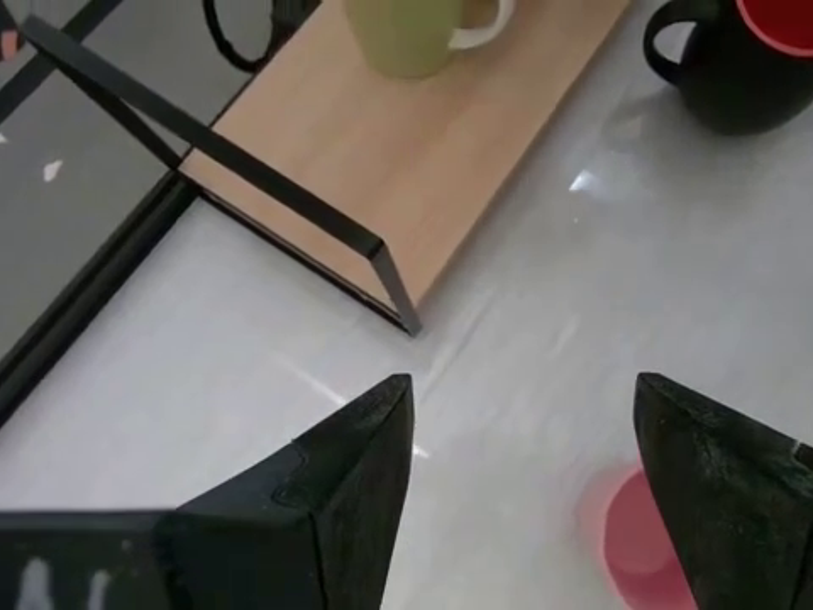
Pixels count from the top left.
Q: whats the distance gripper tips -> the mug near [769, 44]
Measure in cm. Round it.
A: 35
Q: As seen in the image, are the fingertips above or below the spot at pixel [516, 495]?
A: above
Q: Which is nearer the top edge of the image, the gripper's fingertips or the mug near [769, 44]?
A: the mug near [769, 44]
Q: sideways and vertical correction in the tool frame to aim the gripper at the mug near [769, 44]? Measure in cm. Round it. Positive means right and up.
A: (17, 10)
